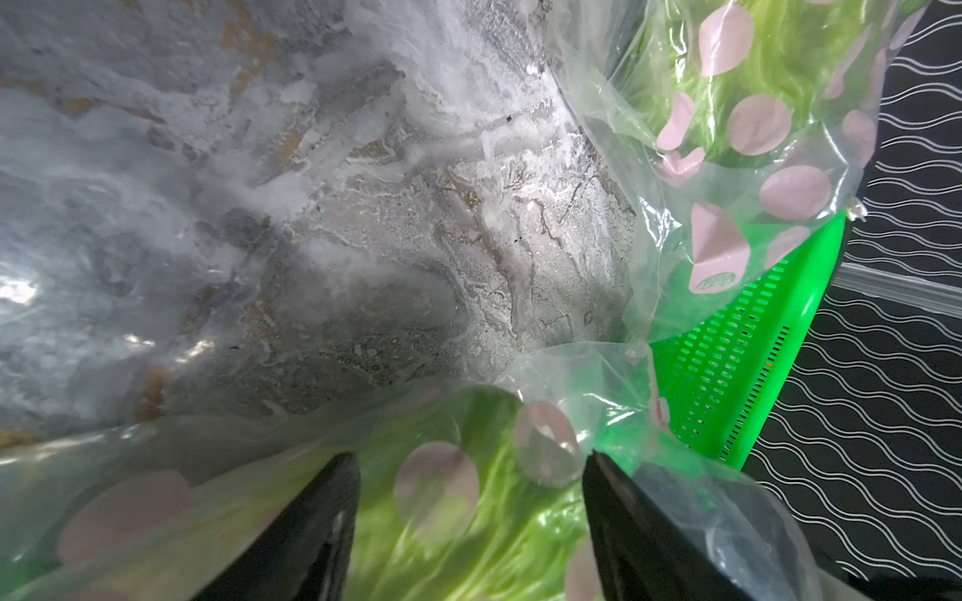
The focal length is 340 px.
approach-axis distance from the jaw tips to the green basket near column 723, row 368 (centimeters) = 16
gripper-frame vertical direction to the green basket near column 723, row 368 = down
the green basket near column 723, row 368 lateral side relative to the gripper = right
